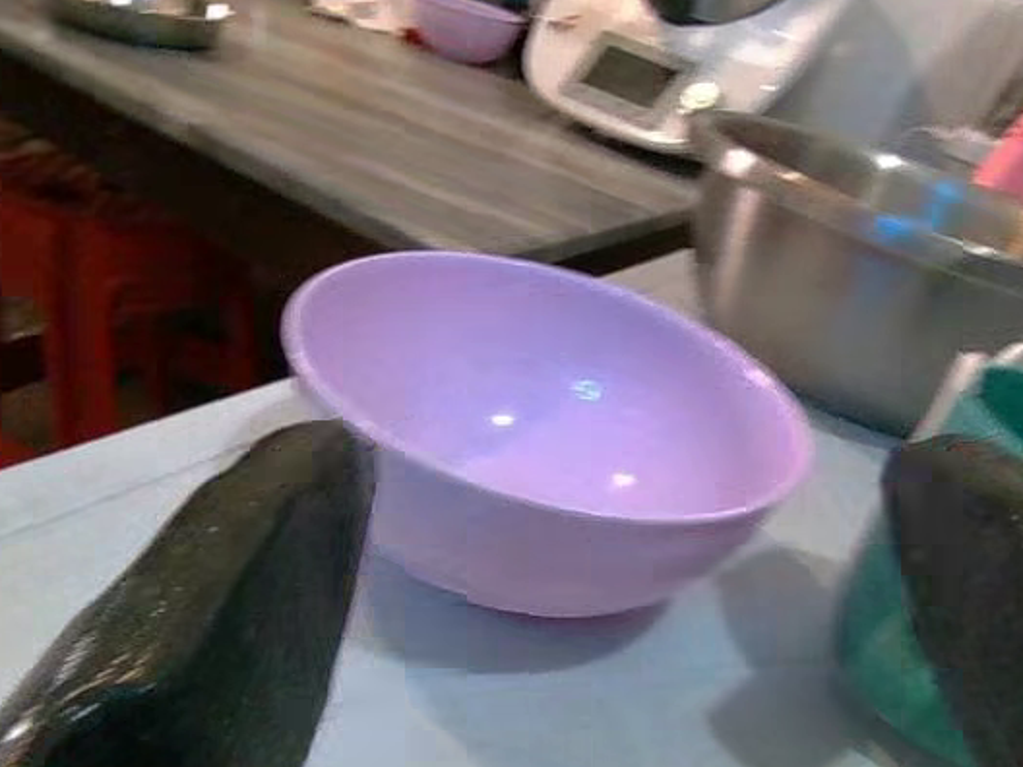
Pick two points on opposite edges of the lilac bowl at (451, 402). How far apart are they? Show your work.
True size ~ 11.9 cm
Opposite edges: (284, 328), (748, 534)
Size in pixels = sqrt((748 - 284)**2 + (534 - 328)**2) = 508 px
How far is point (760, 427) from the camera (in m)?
0.235
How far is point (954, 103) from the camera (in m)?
0.917
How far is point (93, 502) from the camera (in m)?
0.214
